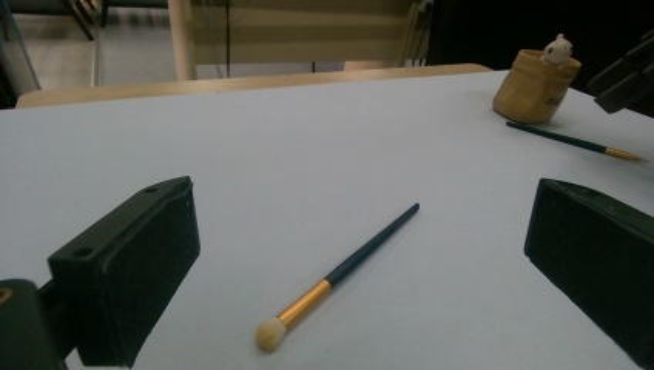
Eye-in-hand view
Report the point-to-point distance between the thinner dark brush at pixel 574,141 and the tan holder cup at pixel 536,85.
0.080 meters
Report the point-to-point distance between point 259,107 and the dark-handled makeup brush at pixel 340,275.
0.244 meters
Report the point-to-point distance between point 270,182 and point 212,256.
0.083 meters
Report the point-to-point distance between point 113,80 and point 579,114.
2.313 meters
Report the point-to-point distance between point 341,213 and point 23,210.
0.203 meters
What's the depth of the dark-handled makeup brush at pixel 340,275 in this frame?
0.189 meters
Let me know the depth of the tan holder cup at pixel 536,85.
0.404 meters
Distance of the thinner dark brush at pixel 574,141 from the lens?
0.393 meters
